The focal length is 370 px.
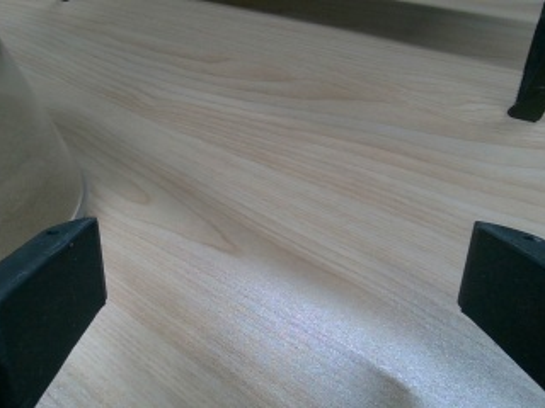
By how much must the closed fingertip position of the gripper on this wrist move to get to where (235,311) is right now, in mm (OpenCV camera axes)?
(-16, 38, 38)

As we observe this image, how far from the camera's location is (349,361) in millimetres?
139

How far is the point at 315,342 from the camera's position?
0.471 ft

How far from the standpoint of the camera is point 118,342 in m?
0.14

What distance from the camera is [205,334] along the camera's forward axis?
0.14 metres

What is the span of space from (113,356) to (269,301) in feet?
0.21

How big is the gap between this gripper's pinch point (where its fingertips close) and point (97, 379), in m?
0.09

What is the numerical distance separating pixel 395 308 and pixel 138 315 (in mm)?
104

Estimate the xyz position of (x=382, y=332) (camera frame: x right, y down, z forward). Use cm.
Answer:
(4.2, 5.0, 14.6)

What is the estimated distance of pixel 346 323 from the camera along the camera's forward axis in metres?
0.15

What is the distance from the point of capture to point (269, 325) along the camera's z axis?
14.7 cm

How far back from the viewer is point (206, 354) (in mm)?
140

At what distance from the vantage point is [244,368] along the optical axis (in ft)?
0.45

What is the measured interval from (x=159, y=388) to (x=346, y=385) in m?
0.07

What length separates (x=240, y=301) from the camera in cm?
15.3

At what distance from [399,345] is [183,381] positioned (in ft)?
0.27

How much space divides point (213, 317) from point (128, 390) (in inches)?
1.59

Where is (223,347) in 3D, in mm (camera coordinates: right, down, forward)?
(-19, 56, 142)

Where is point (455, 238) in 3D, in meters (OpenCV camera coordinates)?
(0.083, 0.016, 0.174)

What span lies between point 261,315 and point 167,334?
3.8 centimetres
